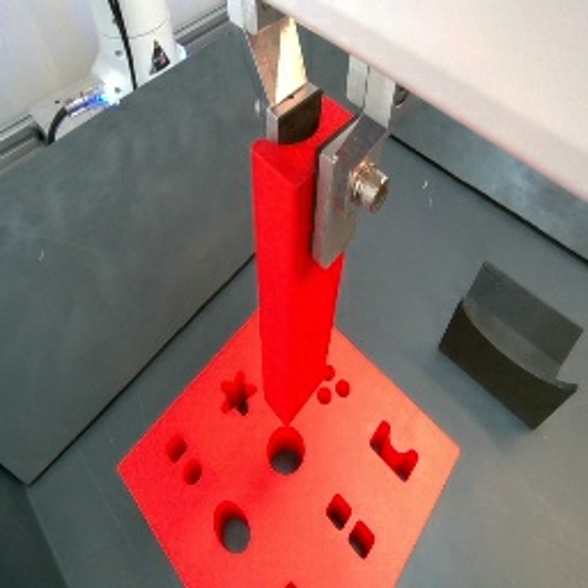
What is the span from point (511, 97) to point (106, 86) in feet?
2.092

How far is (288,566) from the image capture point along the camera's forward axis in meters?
0.293

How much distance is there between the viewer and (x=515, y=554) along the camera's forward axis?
1.108ft

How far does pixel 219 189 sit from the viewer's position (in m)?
0.467

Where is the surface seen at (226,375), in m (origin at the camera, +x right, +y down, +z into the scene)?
(-0.063, 0.061, 0.372)

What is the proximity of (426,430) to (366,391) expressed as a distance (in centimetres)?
6.2

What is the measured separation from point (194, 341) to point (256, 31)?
371 mm

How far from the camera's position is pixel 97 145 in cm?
38.4

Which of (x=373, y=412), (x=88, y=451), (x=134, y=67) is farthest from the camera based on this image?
(x=134, y=67)

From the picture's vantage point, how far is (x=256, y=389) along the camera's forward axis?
36.7cm

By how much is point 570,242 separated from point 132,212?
1.931 ft

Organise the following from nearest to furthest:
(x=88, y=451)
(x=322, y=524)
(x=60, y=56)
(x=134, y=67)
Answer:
(x=322, y=524) → (x=88, y=451) → (x=134, y=67) → (x=60, y=56)

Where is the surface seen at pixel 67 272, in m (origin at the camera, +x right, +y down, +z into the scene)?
(-0.229, -0.019, 0.373)

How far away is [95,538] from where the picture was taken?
348 millimetres

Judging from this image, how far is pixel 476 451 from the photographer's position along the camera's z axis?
383 mm

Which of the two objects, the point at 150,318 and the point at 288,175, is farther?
the point at 150,318

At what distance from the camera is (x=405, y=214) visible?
546 millimetres

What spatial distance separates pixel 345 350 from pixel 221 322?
165mm

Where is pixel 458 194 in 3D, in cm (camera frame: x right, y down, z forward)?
(27.2, -12.2, 56.8)

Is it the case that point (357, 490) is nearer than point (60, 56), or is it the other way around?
point (357, 490)

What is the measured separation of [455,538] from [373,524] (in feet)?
0.335

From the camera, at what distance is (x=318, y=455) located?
13.14 inches

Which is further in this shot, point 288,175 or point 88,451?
point 88,451
